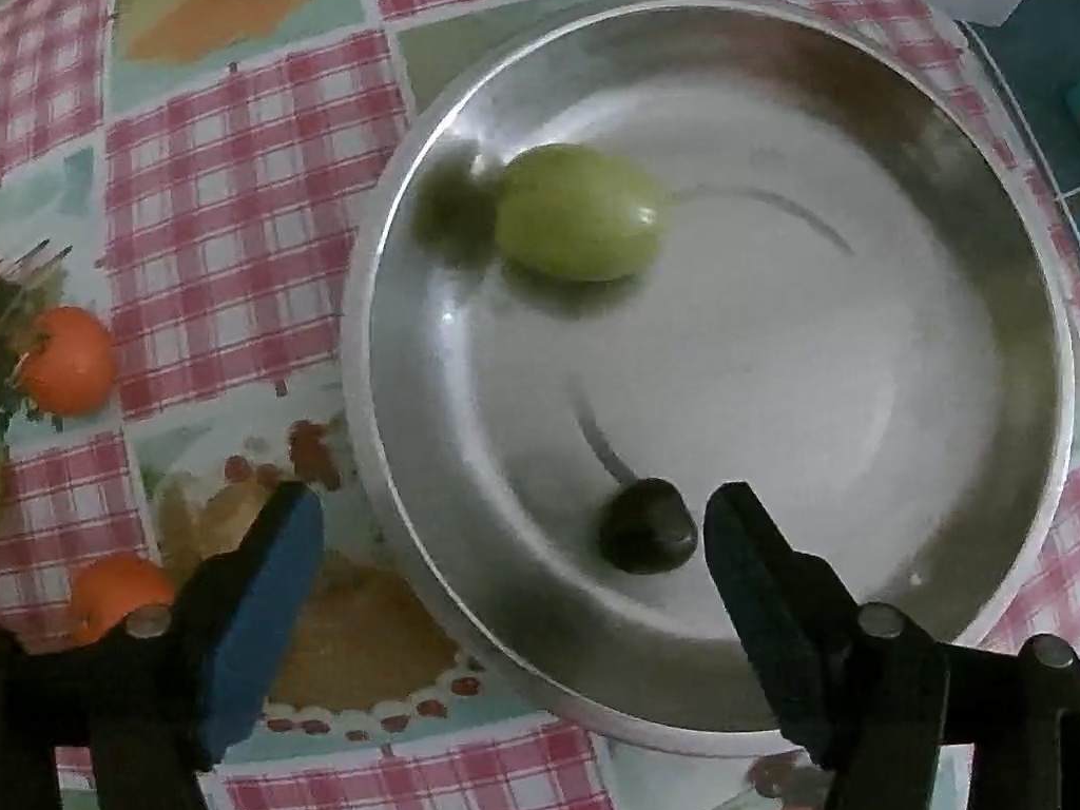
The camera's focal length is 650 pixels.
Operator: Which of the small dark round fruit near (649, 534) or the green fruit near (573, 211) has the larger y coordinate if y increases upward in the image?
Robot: the green fruit
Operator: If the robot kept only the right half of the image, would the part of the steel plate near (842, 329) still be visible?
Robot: yes
